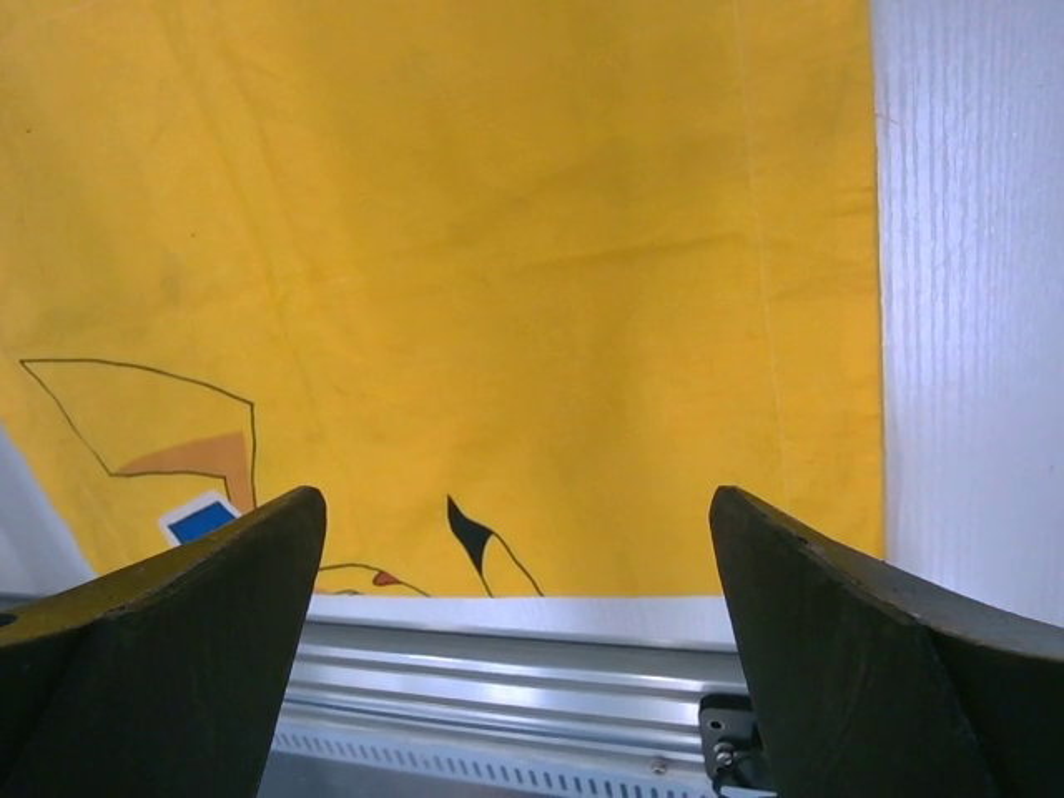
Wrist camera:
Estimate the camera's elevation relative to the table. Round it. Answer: 27 cm
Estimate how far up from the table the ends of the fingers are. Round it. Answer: 16 cm
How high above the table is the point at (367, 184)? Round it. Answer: 0 cm
